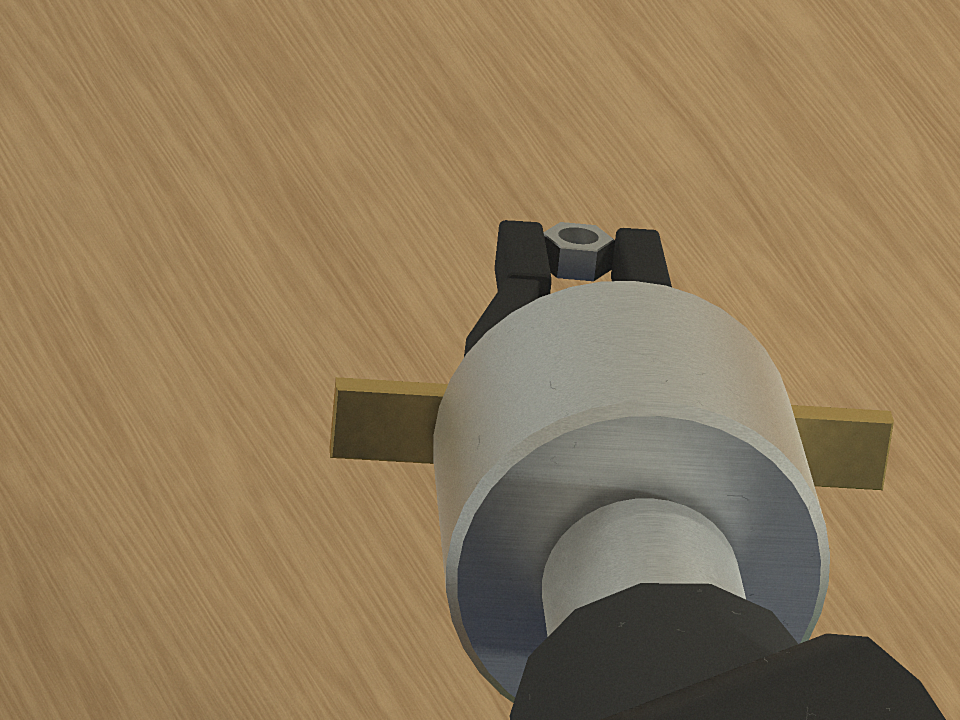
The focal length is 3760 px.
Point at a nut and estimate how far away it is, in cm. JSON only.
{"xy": [579, 251], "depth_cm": 93.5}
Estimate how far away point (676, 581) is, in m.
0.75
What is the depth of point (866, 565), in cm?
244.3
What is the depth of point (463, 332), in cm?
254.0
